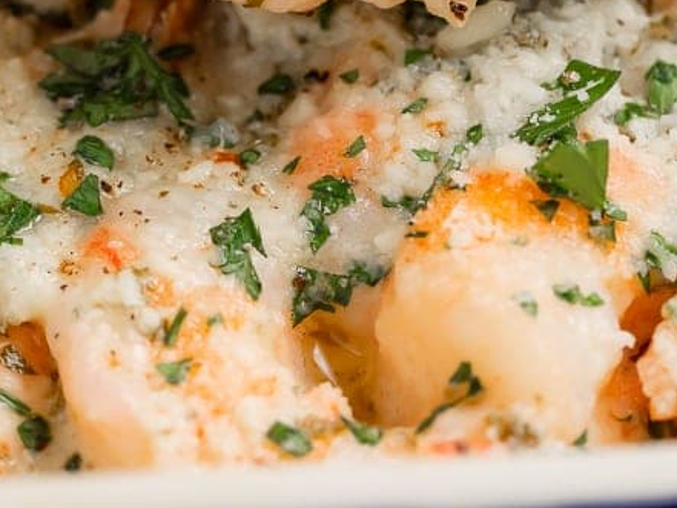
Query: distance from camera to the green herb garnish at <240, 250>, in inches? Reply in plain English.
Result: Looks like 9.2 inches.
Query: distance from camera to the chopped parsley at <115, 82>, in inches? Reply in plain English.
Result: 10.0 inches, roughly.
Query: Distance of point <369, 280> from the lens, in inches? Reply in plain English.
Result: Looks like 9.2 inches.
Query: How long would a straight line from the chopped parsley at <115, 82> to the green herb garnish at <240, 250> be, in inches? Reply in plain English.
Result: About 1.1 inches, straight-line.
Query: Looking at this photo, what's the depth of point <502, 160>, in inches? Reply in plain English.
Result: It's about 9.2 inches away.
Query: Using depth, how far is point <375, 77> from point <238, 66>, in inches? Reply in plain English.
Result: Estimated: 0.7 inches.
Query: Could you estimate how far point <375, 77> is from the camera, in inches? Reply in plain English.
Result: Its depth is about 9.7 inches.
Query: Please report the distance between the lens and point <238, 66>. (Unit: inches) Reply in plain English.
Result: 10.1 inches.
